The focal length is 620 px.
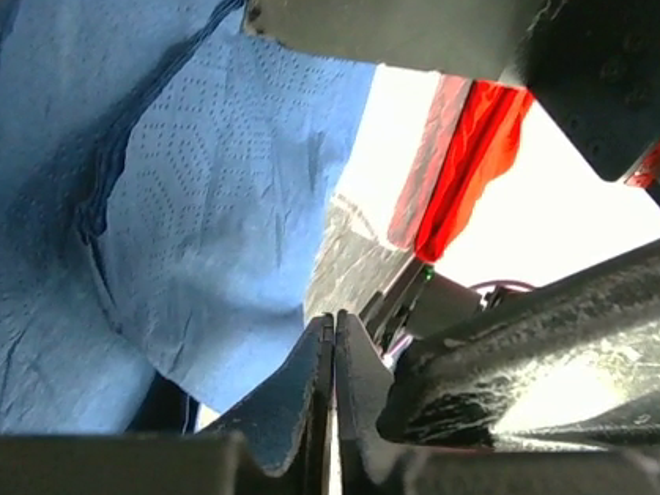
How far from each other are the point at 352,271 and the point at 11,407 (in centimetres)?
23.9

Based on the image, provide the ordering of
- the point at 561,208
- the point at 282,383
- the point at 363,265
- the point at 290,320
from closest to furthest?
the point at 282,383
the point at 290,320
the point at 363,265
the point at 561,208

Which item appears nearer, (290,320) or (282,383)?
(282,383)

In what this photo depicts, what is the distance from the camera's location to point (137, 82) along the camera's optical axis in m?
0.10

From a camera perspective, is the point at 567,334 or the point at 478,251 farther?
the point at 478,251

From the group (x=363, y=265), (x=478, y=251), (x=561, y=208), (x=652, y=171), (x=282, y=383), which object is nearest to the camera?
(x=282, y=383)

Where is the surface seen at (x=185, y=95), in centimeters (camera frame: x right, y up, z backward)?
(-2.6, 2.7, -11.1)

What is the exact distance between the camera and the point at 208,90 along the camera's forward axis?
0.383ft

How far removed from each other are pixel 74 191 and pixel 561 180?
747mm

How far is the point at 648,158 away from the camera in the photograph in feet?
0.44

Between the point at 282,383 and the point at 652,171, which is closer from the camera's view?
the point at 282,383

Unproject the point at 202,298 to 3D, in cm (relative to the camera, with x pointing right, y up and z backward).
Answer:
(-2.9, -1.2, -13.9)

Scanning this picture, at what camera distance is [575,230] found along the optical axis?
2.600ft

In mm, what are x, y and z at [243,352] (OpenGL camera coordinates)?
(-23, -27, -162)

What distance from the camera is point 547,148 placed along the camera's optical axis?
0.75 m

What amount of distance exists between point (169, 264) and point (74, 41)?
49 millimetres

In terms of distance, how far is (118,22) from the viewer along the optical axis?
9.3 cm

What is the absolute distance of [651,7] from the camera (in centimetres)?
13.0

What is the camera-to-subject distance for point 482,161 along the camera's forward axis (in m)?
0.47

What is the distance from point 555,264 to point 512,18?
734 mm

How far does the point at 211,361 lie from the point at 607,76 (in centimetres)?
11.3

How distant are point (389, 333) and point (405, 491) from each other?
49.2 cm

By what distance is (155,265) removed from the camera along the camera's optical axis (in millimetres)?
120
